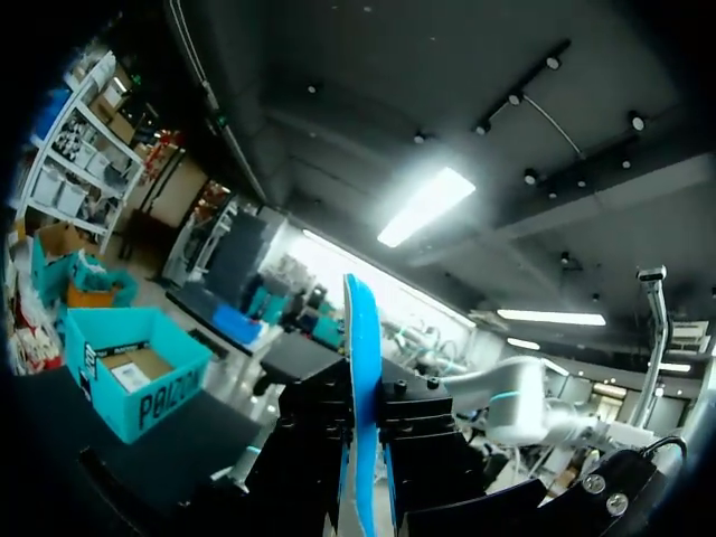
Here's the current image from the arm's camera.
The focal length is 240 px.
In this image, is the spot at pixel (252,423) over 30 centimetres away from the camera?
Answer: yes
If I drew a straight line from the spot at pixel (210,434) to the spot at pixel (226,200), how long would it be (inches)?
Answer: 172.8 inches
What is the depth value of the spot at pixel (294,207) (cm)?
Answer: 467.9 centimetres
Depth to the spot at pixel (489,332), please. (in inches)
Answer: 197.0 inches
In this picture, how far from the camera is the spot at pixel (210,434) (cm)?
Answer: 42.9 centimetres
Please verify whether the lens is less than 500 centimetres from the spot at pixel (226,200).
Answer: yes
